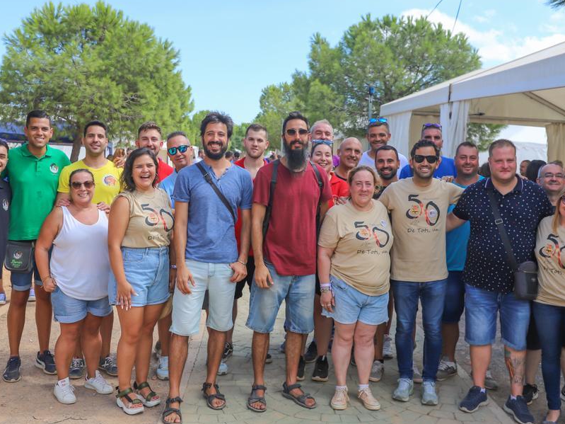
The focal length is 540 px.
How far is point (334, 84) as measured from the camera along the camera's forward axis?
37.4 metres

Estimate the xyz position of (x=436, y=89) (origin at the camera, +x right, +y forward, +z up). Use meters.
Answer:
(3.45, 12.19, 2.74)

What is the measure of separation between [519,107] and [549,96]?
90 cm

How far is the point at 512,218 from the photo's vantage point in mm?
3817

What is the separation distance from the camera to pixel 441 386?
4.48 meters

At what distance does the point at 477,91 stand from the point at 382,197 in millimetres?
6929

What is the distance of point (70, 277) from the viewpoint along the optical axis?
151 inches

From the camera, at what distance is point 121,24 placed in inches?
1046

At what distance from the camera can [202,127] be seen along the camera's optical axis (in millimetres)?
3941

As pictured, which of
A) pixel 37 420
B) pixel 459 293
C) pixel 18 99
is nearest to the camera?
pixel 37 420

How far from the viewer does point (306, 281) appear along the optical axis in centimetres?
396

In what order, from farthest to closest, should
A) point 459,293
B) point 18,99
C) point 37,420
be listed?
1. point 18,99
2. point 459,293
3. point 37,420

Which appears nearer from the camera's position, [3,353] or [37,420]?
[37,420]

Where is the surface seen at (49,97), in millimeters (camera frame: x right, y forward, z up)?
(-9591, 22075, 4710)

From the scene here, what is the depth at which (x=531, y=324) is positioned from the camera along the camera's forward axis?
391cm

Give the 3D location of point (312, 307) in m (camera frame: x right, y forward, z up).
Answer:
(0.22, 4.00, -0.70)

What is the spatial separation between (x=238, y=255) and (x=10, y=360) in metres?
2.13

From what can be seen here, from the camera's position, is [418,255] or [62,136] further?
[62,136]

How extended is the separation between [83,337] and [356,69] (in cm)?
3460

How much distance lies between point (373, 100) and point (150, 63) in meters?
17.0

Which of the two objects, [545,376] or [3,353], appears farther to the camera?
[3,353]

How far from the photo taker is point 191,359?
4.95 metres

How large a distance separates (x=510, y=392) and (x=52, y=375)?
12.1 ft
